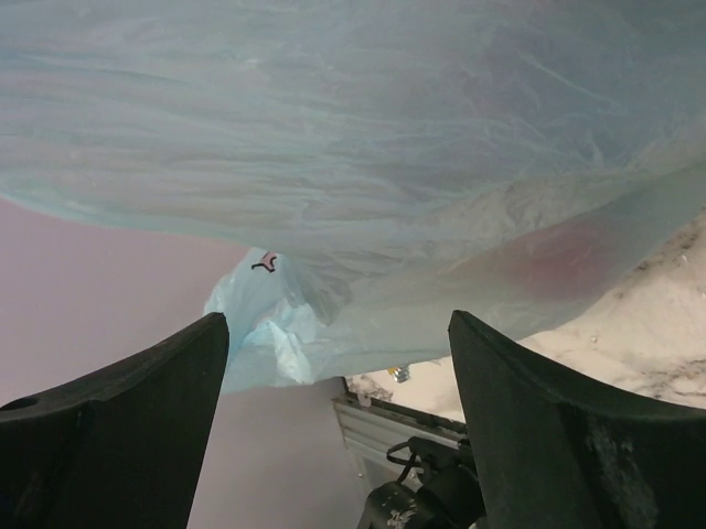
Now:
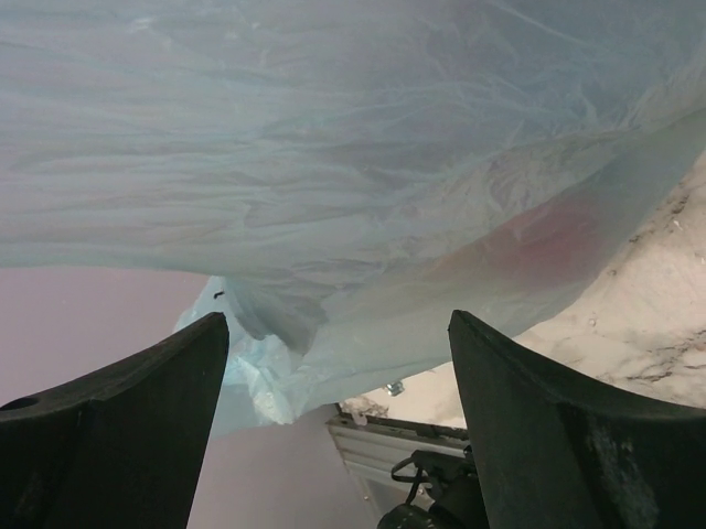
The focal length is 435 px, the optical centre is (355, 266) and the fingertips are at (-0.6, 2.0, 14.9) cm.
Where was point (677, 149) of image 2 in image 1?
[693, 189]
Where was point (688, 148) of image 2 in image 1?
[701, 190]
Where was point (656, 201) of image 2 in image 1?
[666, 234]
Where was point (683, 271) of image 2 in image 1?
[684, 303]
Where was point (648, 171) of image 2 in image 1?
[662, 206]
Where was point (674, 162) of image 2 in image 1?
[685, 202]
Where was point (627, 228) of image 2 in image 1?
[634, 256]
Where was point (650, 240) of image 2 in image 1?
[657, 271]
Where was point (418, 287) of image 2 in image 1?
[433, 283]
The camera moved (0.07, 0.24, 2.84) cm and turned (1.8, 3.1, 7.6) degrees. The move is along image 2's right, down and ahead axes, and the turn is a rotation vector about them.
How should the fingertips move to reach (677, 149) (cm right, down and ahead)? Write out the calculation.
Match in image 1: (693, 189)
Lens distortion: small
Corrected for the turn = (693, 189) rotated by (-1.8, -3.1, -7.6) degrees = (643, 165)
Disparity in x = 643 - 677 = -34 px
Pixels from centre = 643 - 355 = 288 px
Depth = (focal length · move right - pixels from centre · move ahead) / disparity = (435 · 0.07 - 288 · 2.84) / (-34) = (30.45 - 817.92) / (-34) = -787.47 / (-34) = 23.2 cm
Right of the camera ≈ 17.5 cm
Down from the camera ≈ -6.4 cm
From the fingertips = (right, down, depth) - fingertips = (17.5, -6.4, 23.2) - (-0.6, 2.0, 14.9) = (18.1, -8.4, 8.3) cm
Between the fingers? no
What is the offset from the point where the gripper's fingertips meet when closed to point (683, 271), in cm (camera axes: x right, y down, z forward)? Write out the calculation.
Match in image 1: (684, 303)
Lens distortion: small
Corrected for the turn = (684, 303) rotated by (-1.8, -3.1, -7.6) degrees = (652, 274)
Disparity in x = 652 - 683 = -31 px
Pixels from centre = 652 - 355 = 297 px
Depth = (focal length · move right - pixels from centre · move ahead) / disparity = (435 · 0.07 - 297 · 2.84) / (-31) = (30.45 - 843.48) / (-31) = -813.03 / (-31) = 26.2 cm
Right of the camera ≈ 20.1 cm
Down from the camera ≈ 0.3 cm
From the fingertips = (right, down, depth) - fingertips = (20.1, 0.3, 26.2) - (-0.6, 2.0, 14.9) = (20.7, -1.7, 11.3) cm
Between the fingers? no
